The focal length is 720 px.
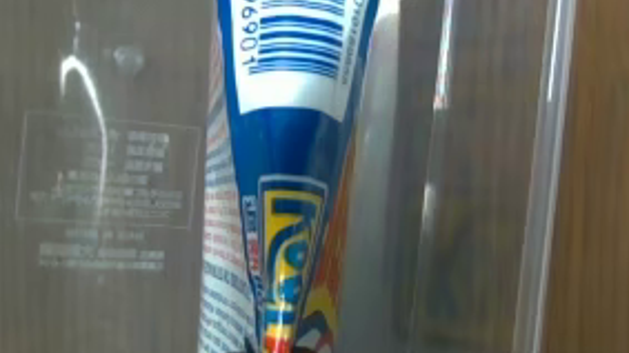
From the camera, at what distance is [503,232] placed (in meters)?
0.26

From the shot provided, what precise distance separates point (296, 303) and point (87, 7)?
138mm

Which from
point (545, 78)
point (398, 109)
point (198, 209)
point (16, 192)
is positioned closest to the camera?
point (16, 192)

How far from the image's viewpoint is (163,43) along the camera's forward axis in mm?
201

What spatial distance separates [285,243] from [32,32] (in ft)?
0.44

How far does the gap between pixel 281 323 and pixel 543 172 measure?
0.650 feet

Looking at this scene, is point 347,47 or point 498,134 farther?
point 498,134

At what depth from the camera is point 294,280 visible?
83 mm

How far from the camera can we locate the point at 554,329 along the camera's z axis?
27.0 cm

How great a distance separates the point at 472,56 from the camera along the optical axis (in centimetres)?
24.4

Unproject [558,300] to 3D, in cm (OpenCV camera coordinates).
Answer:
(8.8, 4.5, 26.9)

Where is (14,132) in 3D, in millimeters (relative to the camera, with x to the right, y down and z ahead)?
(-80, -12, 187)

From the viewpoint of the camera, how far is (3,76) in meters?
0.18

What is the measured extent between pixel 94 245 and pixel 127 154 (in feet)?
0.09

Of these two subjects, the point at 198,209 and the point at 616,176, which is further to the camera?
the point at 616,176

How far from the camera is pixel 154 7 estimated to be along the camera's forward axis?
19.9 cm

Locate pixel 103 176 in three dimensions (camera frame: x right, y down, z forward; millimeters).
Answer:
(-59, 0, 197)

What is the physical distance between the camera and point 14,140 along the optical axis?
7.37 inches

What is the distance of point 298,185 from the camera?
84mm

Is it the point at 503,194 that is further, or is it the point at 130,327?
the point at 503,194

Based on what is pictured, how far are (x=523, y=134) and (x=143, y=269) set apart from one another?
13.8 centimetres

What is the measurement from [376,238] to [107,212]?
0.284ft

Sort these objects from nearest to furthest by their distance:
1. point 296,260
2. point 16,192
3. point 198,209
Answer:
point 296,260 < point 16,192 < point 198,209
